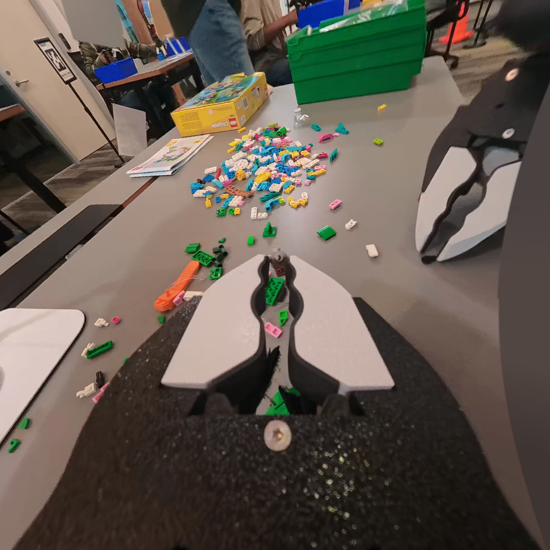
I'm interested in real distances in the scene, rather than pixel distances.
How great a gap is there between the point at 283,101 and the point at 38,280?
2.361ft

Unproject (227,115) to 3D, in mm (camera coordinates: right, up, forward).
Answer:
(-119, 402, 579)

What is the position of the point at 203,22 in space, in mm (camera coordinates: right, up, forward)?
(-320, 1132, 1033)

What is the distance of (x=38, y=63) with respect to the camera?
2.860 m

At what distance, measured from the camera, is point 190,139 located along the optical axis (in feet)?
2.001

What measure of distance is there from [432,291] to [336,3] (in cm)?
201.6

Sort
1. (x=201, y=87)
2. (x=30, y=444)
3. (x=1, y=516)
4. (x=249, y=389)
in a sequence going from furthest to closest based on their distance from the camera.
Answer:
1. (x=201, y=87)
2. (x=30, y=444)
3. (x=1, y=516)
4. (x=249, y=389)

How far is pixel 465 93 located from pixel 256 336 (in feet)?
10.052

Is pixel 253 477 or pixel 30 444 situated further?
pixel 30 444

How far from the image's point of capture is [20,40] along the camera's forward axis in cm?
270.4

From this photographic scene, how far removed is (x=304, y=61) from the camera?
0.545 meters

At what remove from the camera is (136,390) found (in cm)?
6.1

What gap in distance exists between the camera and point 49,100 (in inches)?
117.37

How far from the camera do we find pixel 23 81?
2740mm

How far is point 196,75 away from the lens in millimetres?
2745

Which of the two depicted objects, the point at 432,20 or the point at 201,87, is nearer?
the point at 432,20

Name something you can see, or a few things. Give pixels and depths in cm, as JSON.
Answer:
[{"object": "yellow set box", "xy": [220, 107], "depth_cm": 56.9}, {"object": "green studded plate", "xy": [274, 290], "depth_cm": 23.3}, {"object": "orange brick separator", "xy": [178, 285], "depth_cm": 26.6}]

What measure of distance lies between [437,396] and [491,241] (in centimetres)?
24.2
